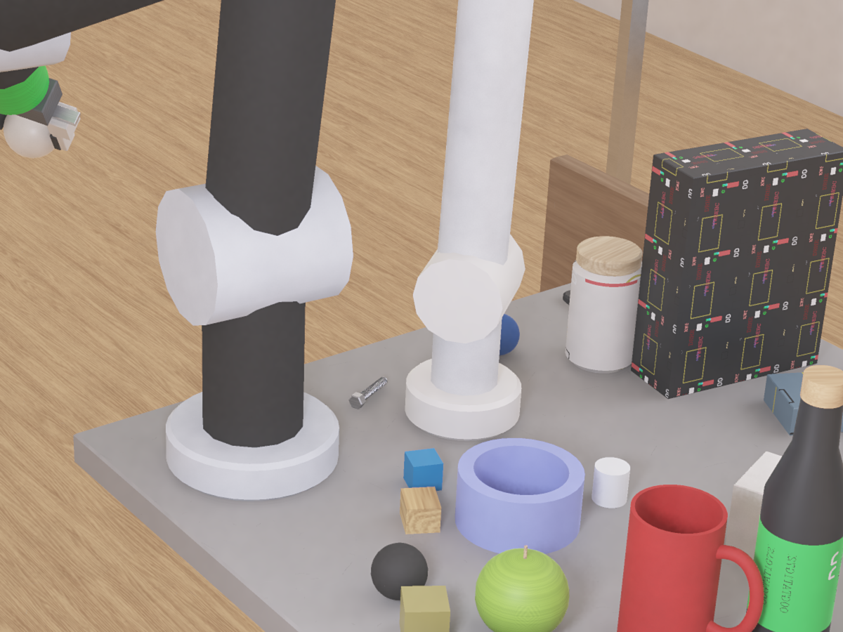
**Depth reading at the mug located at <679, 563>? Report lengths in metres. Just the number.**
1.32

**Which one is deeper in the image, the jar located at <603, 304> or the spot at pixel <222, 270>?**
jar located at <603, 304>

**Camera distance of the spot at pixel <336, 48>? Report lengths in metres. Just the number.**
5.40

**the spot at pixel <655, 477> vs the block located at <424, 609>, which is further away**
spot at pixel <655, 477>

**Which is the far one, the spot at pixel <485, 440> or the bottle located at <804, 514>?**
spot at pixel <485, 440>

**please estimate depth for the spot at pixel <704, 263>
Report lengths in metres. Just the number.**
1.68

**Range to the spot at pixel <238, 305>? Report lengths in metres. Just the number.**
1.47

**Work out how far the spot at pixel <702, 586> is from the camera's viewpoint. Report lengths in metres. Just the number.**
1.33

